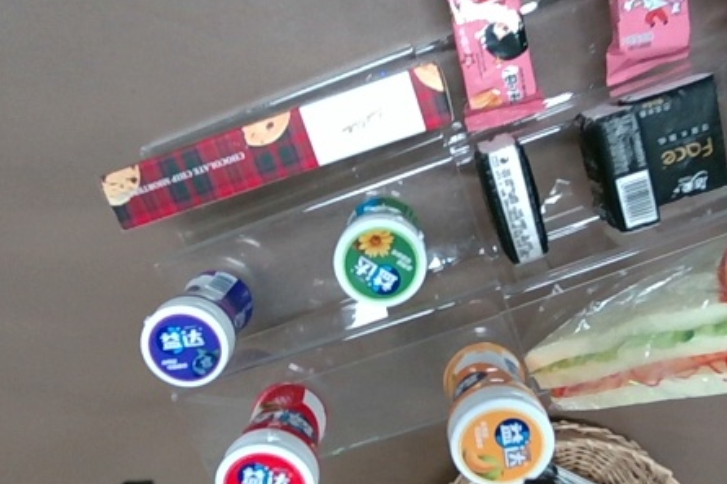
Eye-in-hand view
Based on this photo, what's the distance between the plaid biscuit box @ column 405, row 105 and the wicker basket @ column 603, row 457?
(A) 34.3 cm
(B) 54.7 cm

A

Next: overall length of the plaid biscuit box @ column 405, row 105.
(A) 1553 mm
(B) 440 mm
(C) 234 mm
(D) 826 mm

C

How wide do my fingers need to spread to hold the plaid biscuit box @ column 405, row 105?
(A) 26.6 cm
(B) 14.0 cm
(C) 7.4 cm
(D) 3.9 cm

D

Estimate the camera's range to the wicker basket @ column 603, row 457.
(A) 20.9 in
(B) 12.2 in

A

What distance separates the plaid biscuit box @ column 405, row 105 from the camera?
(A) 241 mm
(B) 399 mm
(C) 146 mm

B

